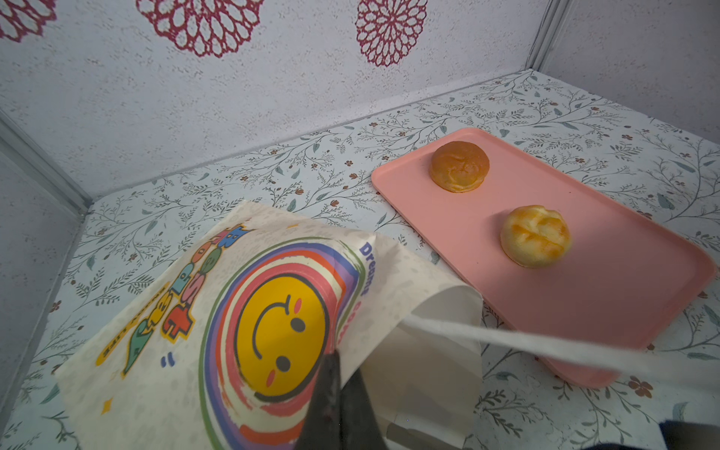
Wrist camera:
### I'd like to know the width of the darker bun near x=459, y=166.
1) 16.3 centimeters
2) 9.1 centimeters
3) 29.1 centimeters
2) 9.1 centimeters

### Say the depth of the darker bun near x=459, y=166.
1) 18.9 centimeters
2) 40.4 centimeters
2) 40.4 centimeters

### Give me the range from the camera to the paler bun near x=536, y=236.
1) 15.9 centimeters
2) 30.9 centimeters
2) 30.9 centimeters

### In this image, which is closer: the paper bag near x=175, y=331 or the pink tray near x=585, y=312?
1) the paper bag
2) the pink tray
1) the paper bag

